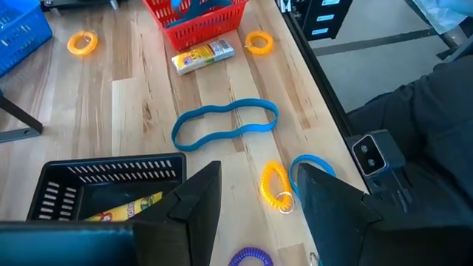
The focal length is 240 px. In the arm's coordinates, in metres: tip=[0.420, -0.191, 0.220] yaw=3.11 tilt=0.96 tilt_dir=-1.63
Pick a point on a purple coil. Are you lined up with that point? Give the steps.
Purple coil: at (250, 251)
Going straight down, the gripper lands at: (241, 251)
Gap right in the picture ~ 0.010 m
Gap up in the picture ~ -0.001 m
Picture right, in the arm's axes = (cos(yaw), sin(yaw)) = (cos(3.11), sin(3.11)) = (-1.000, 0.032)
Picture up, in the arm's axes = (-sin(yaw), cos(yaw)) = (-0.032, -1.000)
Move = gap right * picture right + gap up * picture up = 0.010 * (-1.000, 0.032) + (-0.001) * (-0.032, -1.000) = (-0.010, 0.001) m
Goal = tip + move = (0.420, -0.191) + (-0.010, 0.001) = (0.410, -0.190) m
Length of the move = sqrt((-0.010)**2 + 0.001**2) = 0.010 m
Lined up (within 0.02 m)? 0.010 < 0.02, so yes
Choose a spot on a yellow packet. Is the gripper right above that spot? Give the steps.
Yellow packet: at (120, 213)
Going straight down, the gripper lands at: (241, 251)
Gap right in the picture ~ -0.132 m
Gap up in the picture ~ 0.031 m
Picture right, in the arm's axes = (cos(yaw), sin(yaw)) = (cos(3.11), sin(3.11)) = (-1.000, 0.032)
Picture up, in the arm's axes = (-sin(yaw), cos(yaw)) = (-0.032, -1.000)
Move = gap right * picture right + gap up * picture up = -0.132 * (-1.000, 0.032) + 0.031 * (-0.032, -1.000) = (0.131, -0.035) m
Goal = tip + move = (0.420, -0.191) + (0.131, -0.035) = (0.551, -0.226) m
Length of the move = sqrt(0.131**2 + (-0.035)**2) = 0.136 m
Lined up (within 0.02 m)? 0.136 >= 0.02, so no
